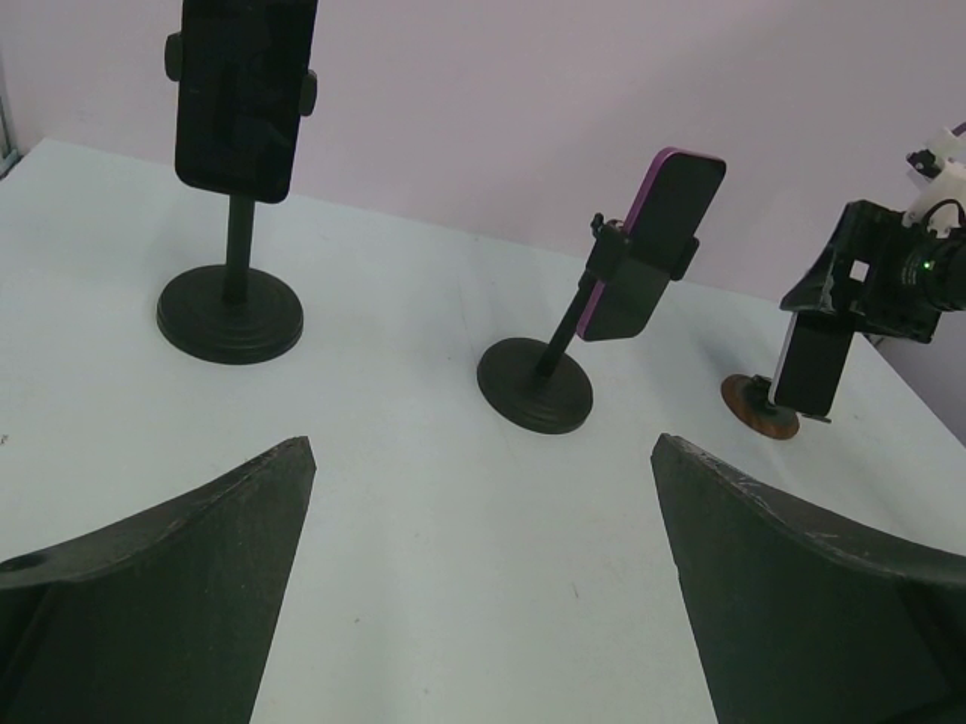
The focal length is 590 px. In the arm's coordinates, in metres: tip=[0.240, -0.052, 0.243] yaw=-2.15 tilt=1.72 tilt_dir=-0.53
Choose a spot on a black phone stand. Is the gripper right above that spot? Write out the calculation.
Black phone stand: pixel (529, 377)
Spot straight below the gripper: below the picture
Gap right in the picture ≈ 0.115 m
Gap up in the picture ≈ 0.294 m
Picture right, in the arm's axes = (cos(yaw), sin(yaw)) = (cos(-2.15), sin(-2.15)) = (-0.547, -0.837)
Picture up, in the arm's axes = (-sin(yaw), cos(yaw)) = (0.837, -0.547)
Move = gap right * picture right + gap up * picture up = 0.115 * (-0.547, -0.837) + 0.294 * (0.837, -0.547) = (0.183, -0.257) m
New position = tip + move = (0.240, -0.052) + (0.183, -0.257) = (0.423, -0.309) m
Length of the move = sqrt(0.183^2 + (-0.257)^2) = 0.315 m
Lined up (within 0.02 m)? 0.315 >= 0.02, so no
